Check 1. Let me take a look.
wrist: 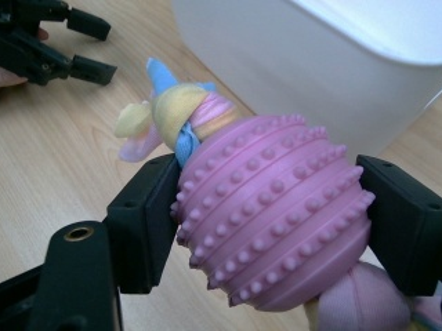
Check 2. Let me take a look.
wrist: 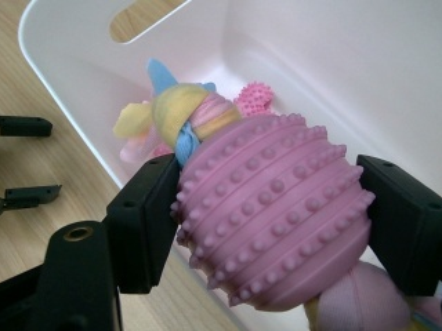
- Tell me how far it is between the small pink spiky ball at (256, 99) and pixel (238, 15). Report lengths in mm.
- 84 mm
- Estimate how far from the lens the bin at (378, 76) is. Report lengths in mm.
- 211 mm
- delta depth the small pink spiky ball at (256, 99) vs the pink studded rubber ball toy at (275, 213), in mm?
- 188 mm
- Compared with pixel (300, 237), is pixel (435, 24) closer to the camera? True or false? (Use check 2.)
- False
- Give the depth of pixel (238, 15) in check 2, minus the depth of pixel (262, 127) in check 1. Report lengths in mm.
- 195 mm
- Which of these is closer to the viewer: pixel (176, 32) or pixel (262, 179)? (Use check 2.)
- Pixel (262, 179)
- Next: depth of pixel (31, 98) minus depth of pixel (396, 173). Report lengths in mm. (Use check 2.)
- 246 mm
